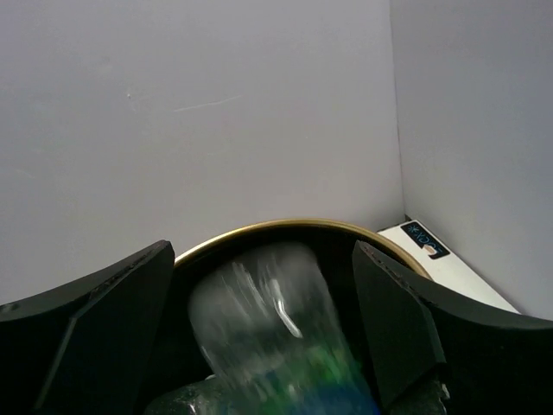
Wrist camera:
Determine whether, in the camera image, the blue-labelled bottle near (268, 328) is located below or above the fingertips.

Below.

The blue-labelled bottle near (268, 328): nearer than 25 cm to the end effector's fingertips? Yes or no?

Yes.

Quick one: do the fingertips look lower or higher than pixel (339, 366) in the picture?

Higher.

